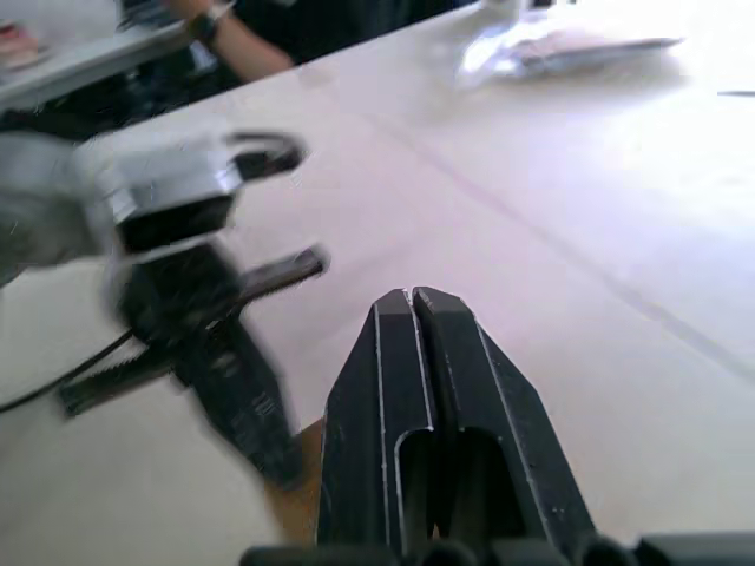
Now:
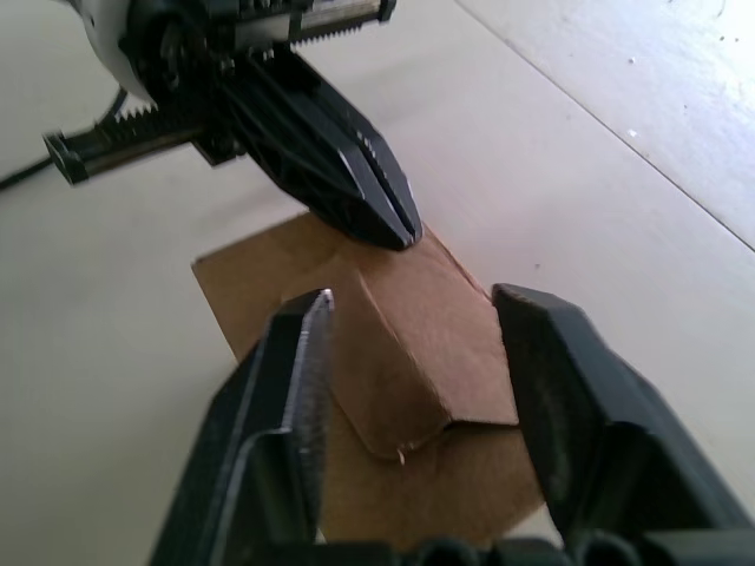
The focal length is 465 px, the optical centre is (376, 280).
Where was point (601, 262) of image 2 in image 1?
[600, 402]
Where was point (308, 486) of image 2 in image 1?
on the gripper
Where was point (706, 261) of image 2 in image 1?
[699, 391]
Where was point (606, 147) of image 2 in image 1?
[595, 291]
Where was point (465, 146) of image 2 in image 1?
[469, 306]
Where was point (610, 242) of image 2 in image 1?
[607, 382]
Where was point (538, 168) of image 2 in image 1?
[535, 318]
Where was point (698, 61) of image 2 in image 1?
[668, 200]
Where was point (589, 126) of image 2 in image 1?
[577, 274]
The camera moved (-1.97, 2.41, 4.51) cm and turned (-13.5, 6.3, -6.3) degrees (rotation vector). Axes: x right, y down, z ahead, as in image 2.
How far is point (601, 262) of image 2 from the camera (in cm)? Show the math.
In image 1: (600, 402)
Lens distortion: small
With the camera's turn undone = (600, 402) rotated by (13.5, -6.3, 6.3) degrees = (525, 306)
Shift in x = 525 - 601 = -76 px
Pixels from centre = 525 - 376 = 149 px
Depth = (focal length × move right - pixels from centre × move ahead) / shift = (465 × (-1.97) - 149 × 4.51) / (-76) = (-916.05 - 671.99) / (-76) = -1588.04 / (-76) = 20.9 cm
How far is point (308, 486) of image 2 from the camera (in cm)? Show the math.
In image 1: it moves with the camera, so can't triangulate
Estimated depth ≈ 6.7 cm
